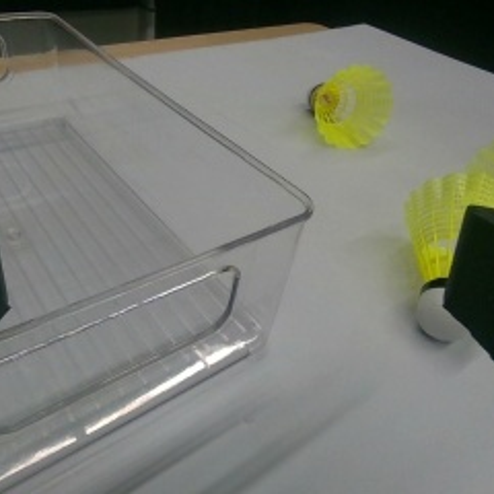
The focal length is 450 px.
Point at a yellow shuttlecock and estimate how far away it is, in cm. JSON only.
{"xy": [350, 99], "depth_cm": 36.6}
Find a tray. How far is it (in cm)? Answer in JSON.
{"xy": [151, 221], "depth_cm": 26.3}
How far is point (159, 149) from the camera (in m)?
0.233
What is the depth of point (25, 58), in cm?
30.2
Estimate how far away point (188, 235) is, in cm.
24.5
